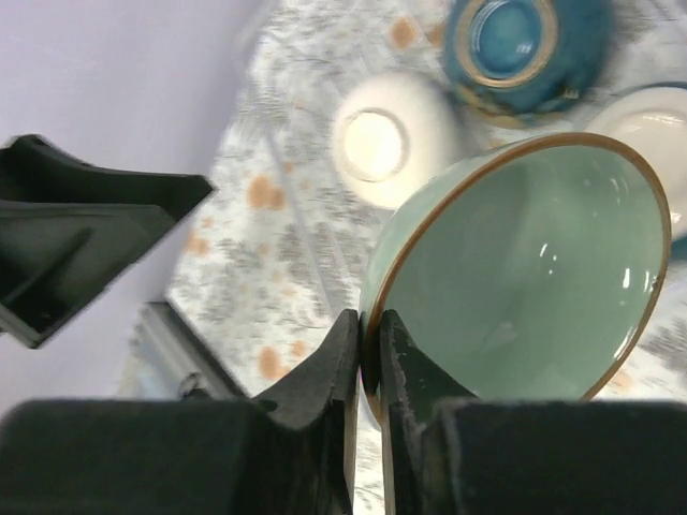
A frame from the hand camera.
the spot at pixel <217, 54> depth value = 67 cm
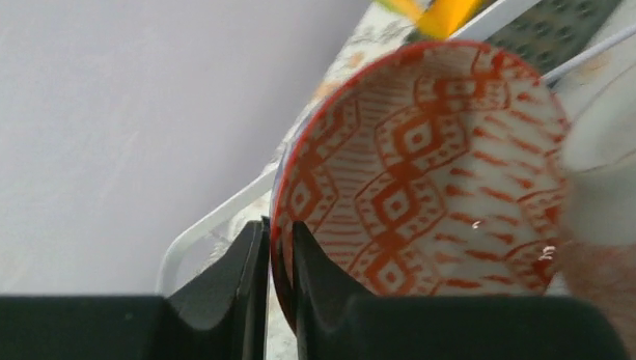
the spot at pixel <49, 224> depth value = 42 cm
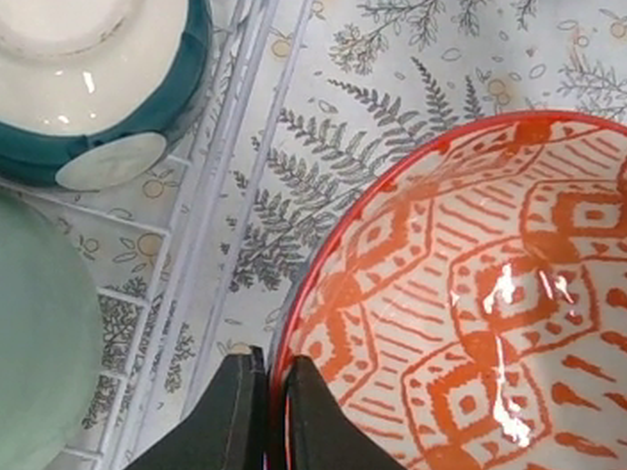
the spot at pixel <399, 426> depth value = 19 cm
